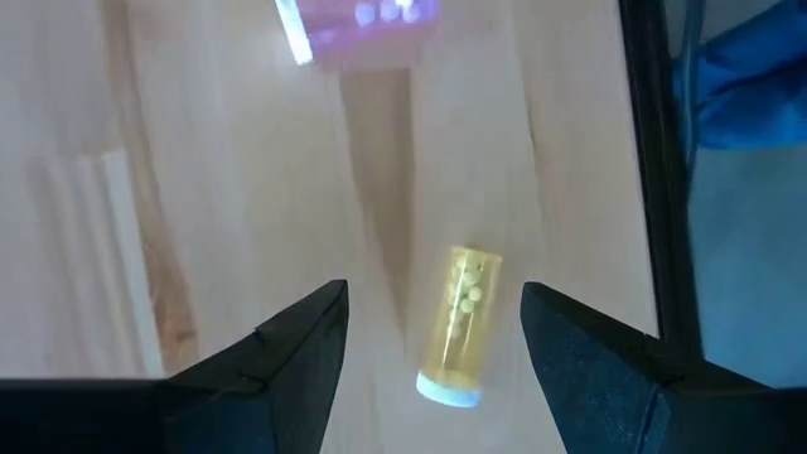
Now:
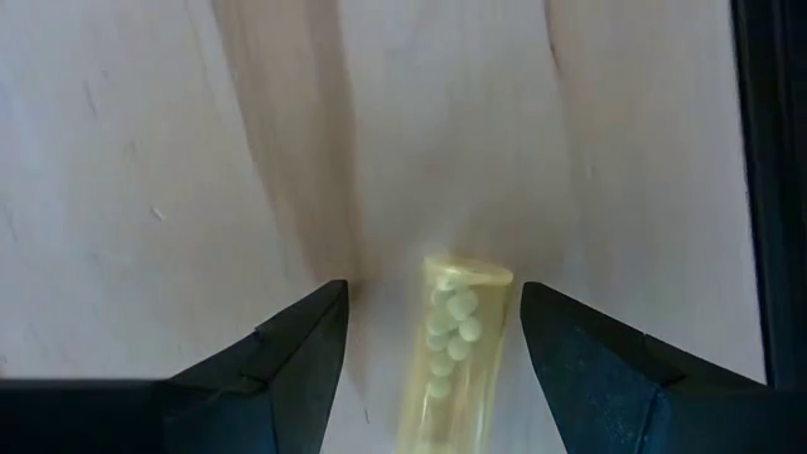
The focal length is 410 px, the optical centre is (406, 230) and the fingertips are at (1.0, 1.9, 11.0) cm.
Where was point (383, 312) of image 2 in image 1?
[423, 277]
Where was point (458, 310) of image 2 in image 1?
[468, 280]
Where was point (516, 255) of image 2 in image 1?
[506, 247]
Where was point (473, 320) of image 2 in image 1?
[477, 288]
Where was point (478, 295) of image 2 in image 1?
[481, 272]
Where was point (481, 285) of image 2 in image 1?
[483, 263]
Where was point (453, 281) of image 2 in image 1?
[467, 260]
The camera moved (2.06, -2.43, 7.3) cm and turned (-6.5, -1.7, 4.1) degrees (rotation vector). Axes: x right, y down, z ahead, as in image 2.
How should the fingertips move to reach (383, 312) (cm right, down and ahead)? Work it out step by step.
Match in image 1: (423, 277)
Lens distortion: small
Corrected for the turn = (423, 277) rotated by (6.5, 1.7, -4.1) degrees = (437, 229)
Shift in y = 229 − 312 = -83 px
Pixels from centre = 229 − 230 = -1 px
Depth = (focal length × move down − pixels from centre × move ahead) / shift = (410 × (-2.43) − (-1) × 7.3) / (-83) = (-996.3 − (-7.3)) / (-83) = -989 / (-83) = 11.9 cm
Right of the camera = (x − centre x) × depth / focal length = (383 − 406) × 11.9 / 410 = -0.7 cm
Down from the camera = (y − centre y) × depth / focal length = (312 − 230) × 11.9 / 410 = 2.4 cm
From the fingertips = (right, down, depth) − fingertips = (-0.7, 2.4, 11.9) − (1.0, 1.9, 11.0) = (-1.7, 0.5, 0.9) cm
Is that point where the fingertips would close? maybe
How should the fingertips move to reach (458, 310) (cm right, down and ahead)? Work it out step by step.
Match in image 1: (468, 280)
Lens distortion: small
Corrected for the turn = (468, 280) rotated by (6.5, 1.7, -4.1) degrees = (482, 228)
Shift in y = 228 − 310 = -82 px
Pixels from centre = 228 − 230 = -2 px
Depth = (focal length × move down − pixels from centre × move ahead) / shift = (410 × (-2.43) − (-2) × 7.3) / (-82) = (-996.3 − (-14.6)) / (-82) = -981.7 / (-82) = 12.0 cm
Right of the camera = (x − centre x) × depth / focal length = (458 − 406) × 12.0 / 410 = 1.5 cm
Down from the camera = (y − centre y) × depth / focal length = (310 − 230) × 12.0 / 410 = 2.3 cm
From the fingertips = (right, down, depth) − fingertips = (1.5, 2.3, 12.0) − (1.0, 1.9, 11.0) = (0.5, 0.4, 1.0) cm
Is that point where the fingertips would close? maybe
